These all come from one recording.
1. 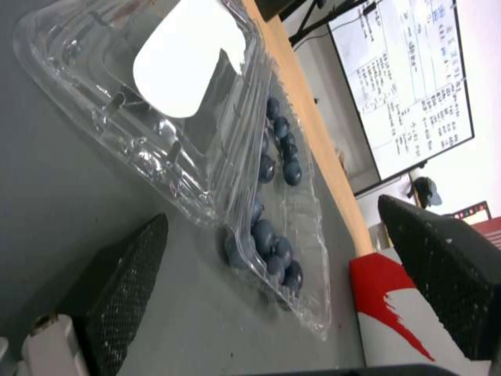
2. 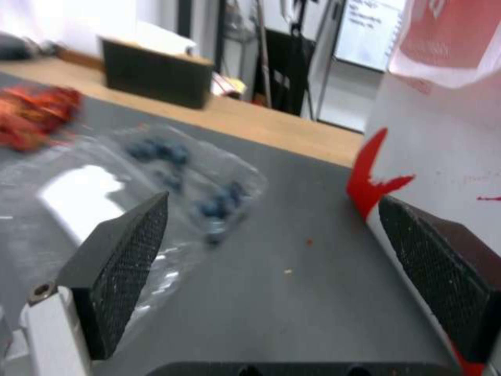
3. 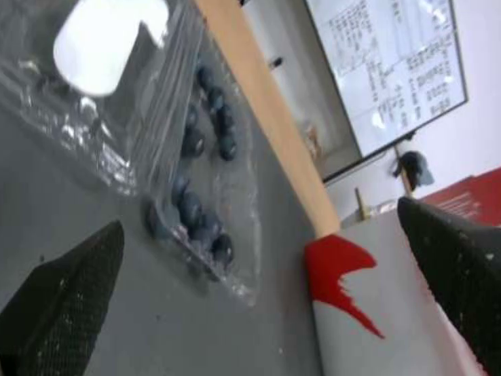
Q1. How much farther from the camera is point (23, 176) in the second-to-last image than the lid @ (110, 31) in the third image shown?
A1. 85 millimeters

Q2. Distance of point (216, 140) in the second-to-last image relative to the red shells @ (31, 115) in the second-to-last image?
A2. 270 millimeters

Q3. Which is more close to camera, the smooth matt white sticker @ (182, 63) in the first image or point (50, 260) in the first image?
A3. point (50, 260) in the first image

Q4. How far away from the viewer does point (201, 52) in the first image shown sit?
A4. 151 millimeters

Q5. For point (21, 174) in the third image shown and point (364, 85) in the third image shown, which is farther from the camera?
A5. point (364, 85) in the third image shown

